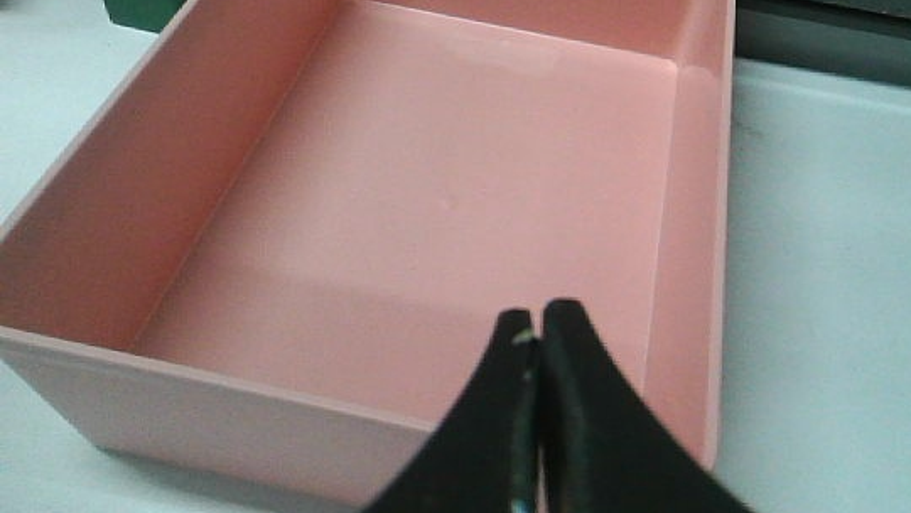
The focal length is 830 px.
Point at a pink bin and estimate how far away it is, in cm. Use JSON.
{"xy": [436, 107], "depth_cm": 47.5}
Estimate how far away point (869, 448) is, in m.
0.363
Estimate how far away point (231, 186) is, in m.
0.419
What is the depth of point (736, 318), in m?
0.402
